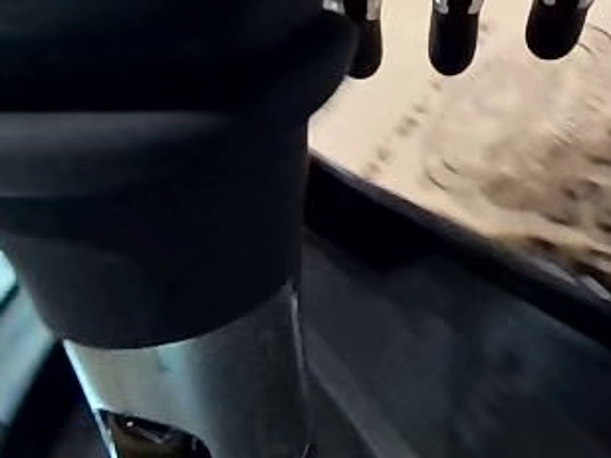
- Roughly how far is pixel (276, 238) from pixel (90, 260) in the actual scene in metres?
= 0.017
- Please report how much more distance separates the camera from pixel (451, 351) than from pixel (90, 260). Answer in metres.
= 0.074
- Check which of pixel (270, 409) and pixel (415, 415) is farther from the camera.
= pixel (415, 415)
